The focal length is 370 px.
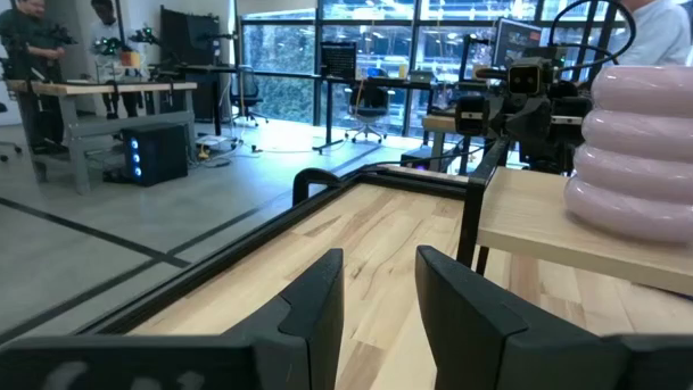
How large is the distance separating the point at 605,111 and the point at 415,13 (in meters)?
4.55

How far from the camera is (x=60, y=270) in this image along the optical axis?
1.86 metres

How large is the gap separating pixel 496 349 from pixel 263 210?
278.0 cm

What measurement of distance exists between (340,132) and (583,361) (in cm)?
503.8

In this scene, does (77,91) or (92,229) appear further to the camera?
(77,91)

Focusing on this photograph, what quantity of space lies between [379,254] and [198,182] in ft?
10.12

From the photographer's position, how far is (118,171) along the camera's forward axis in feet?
10.37

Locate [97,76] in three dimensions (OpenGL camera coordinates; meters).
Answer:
(-1.969, 0.934, -2.879)

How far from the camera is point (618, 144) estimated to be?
0.23 metres

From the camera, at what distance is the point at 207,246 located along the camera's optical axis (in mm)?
2197

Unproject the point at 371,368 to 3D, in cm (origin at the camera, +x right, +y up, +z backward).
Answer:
(2.2, -15.1, -31.7)

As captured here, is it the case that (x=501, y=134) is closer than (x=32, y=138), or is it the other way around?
(x=501, y=134)

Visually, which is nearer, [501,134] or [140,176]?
[501,134]

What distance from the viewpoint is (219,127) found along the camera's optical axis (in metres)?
4.56

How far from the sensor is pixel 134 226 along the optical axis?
239.1 centimetres

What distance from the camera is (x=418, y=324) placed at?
14.83 inches

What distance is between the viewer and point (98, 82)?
9.230ft

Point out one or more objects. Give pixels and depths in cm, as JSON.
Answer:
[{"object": "purple mug", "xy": [648, 150], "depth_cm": 21.8}]
